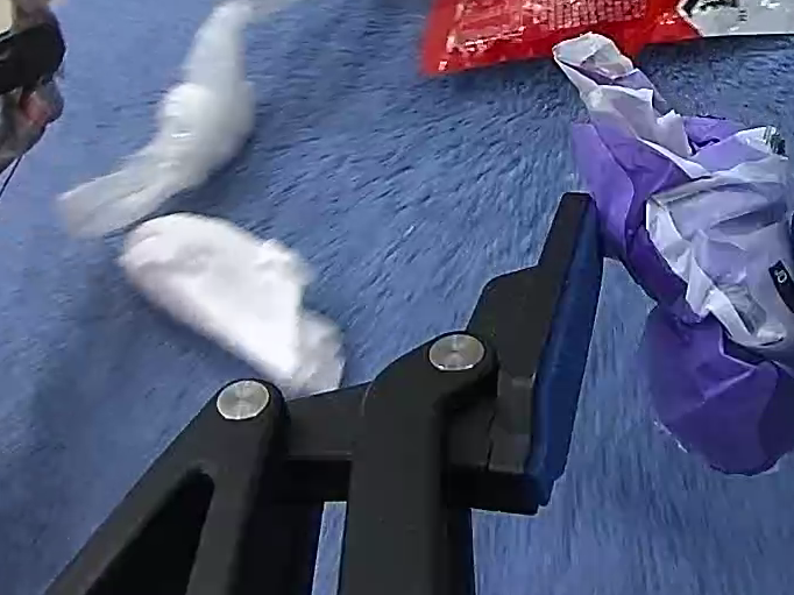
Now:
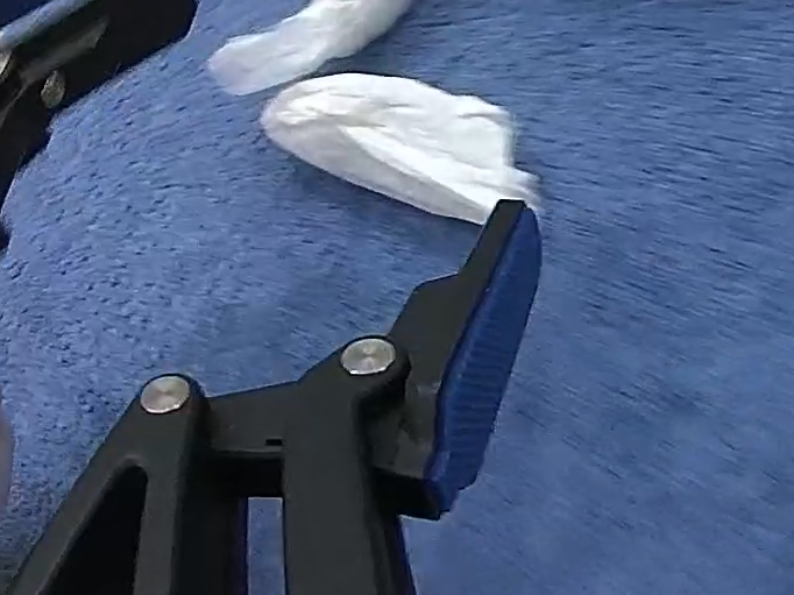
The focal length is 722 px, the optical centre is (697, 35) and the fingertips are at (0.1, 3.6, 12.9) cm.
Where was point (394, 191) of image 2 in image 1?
[219, 341]
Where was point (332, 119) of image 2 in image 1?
[159, 265]
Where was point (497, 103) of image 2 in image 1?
[301, 246]
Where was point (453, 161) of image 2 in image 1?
[253, 316]
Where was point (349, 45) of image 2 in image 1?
[193, 179]
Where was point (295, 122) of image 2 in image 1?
[136, 267]
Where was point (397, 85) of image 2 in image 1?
[210, 229]
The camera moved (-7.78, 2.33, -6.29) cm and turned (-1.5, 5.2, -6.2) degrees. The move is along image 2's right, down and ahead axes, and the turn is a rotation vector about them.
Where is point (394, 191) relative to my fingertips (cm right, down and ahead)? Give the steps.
Same point in image 1: (219, 341)
Lens distortion: too large to triangulate
Estimated depth ~ 23.4 cm
Right of the camera ~ -10.7 cm
Down from the camera ~ 5.5 cm
Offset = (right, down, depth) - fingertips = (-10.7, 5.5, 23.4) - (0.1, 3.6, 12.9) = (-10.8, 1.9, 10.5) cm
Between the fingers? no
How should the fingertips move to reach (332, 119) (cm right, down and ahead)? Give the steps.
Same point in image 1: (159, 265)
Lens distortion: too large to triangulate
Estimated depth ~ 23.2 cm
Right of the camera ~ -13.0 cm
Down from the camera ~ 3.0 cm
Offset = (right, down, depth) - fingertips = (-13.0, 3.0, 23.2) - (0.1, 3.6, 12.9) = (-13.1, -0.6, 10.3) cm
Between the fingers? no
